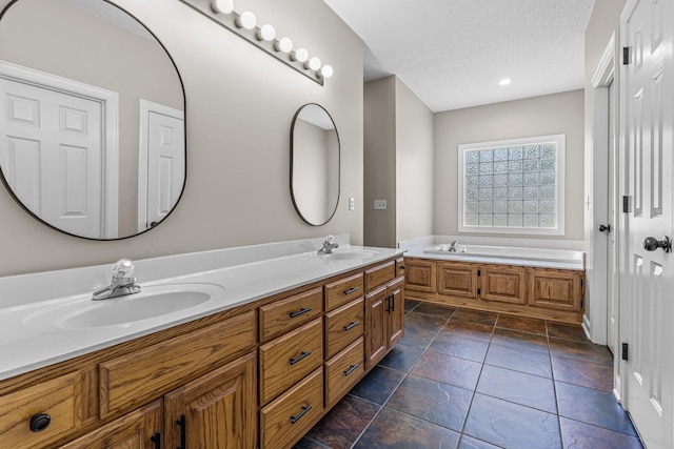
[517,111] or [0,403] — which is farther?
[517,111]

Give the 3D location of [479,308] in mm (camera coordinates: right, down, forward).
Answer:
(1523, 899, 3406)

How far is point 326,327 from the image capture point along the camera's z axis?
152 centimetres

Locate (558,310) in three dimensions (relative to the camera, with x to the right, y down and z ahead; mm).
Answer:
(2117, 825, 3047)

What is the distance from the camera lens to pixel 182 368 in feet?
2.96

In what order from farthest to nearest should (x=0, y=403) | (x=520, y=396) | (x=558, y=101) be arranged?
1. (x=558, y=101)
2. (x=520, y=396)
3. (x=0, y=403)

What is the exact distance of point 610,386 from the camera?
6.27 feet

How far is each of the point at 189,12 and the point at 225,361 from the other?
1.54 meters

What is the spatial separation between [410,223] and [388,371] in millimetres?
2242

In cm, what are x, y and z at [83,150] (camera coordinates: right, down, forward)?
(-90, -26, 114)

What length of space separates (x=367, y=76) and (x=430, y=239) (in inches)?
96.5

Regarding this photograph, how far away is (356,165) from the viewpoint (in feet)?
9.34

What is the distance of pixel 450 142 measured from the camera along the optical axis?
480 cm

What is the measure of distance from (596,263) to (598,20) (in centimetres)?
180

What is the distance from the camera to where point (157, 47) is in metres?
1.35

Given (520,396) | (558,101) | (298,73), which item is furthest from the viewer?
(558,101)

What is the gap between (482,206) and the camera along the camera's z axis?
15.2 ft

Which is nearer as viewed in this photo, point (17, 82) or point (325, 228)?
point (17, 82)

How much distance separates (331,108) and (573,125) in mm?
3388

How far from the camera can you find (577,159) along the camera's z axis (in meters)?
4.00

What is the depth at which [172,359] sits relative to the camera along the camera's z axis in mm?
870

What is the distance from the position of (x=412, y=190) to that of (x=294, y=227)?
2.37 metres

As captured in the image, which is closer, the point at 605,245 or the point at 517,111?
the point at 605,245
